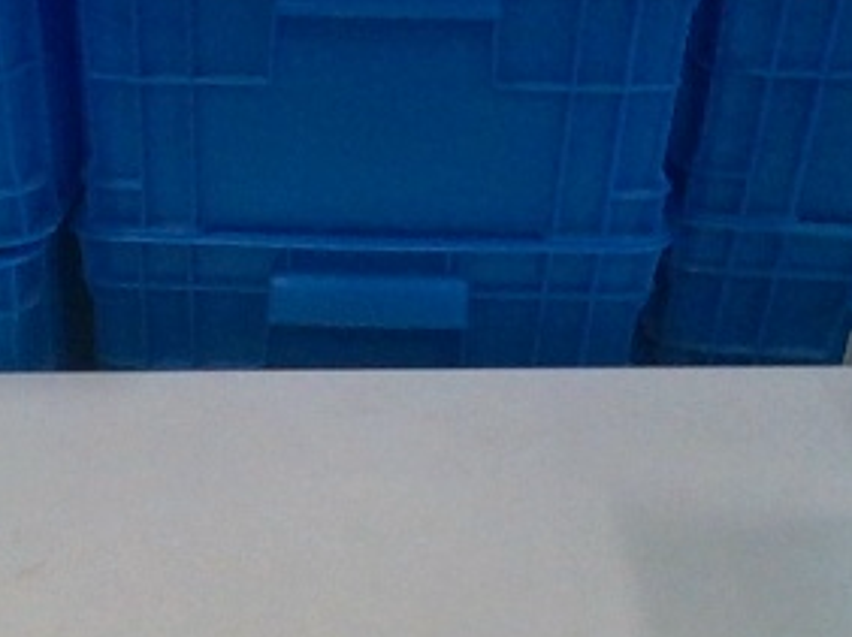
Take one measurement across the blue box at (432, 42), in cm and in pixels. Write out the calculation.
True size ~ 29.2 cm
Edge pixels: (83, 42), (684, 42)
Apparent size = 684 - 83 = 601 px
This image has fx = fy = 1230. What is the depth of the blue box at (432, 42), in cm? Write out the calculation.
Distance = focal length * true size / apparent size = 1230 * 29.2 / 601 = 59.8 cm
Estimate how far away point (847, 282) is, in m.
0.68
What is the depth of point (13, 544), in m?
0.49
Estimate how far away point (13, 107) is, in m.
0.58
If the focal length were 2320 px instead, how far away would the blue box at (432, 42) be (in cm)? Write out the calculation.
Distance = focal length * true size / apparent size = 2320 * 29.2 / 601 = 112.7 cm
